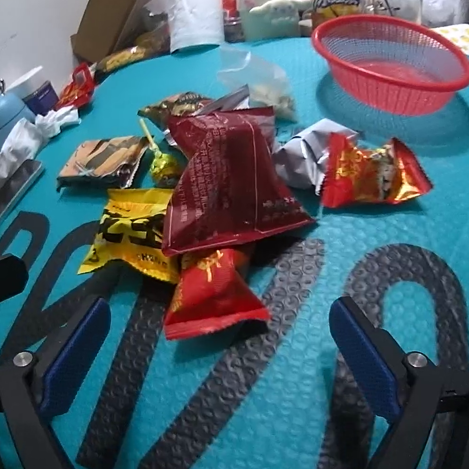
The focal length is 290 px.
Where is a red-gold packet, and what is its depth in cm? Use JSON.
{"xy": [371, 173], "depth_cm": 16.7}
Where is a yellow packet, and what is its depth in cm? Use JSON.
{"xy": [132, 243], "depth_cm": 16.7}
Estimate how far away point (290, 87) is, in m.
0.247
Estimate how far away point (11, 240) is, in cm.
24.3
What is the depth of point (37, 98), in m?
0.373
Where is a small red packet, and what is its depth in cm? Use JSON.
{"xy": [212, 300], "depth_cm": 13.6}
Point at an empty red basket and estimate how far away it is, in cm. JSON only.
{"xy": [390, 60], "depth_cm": 28.5}
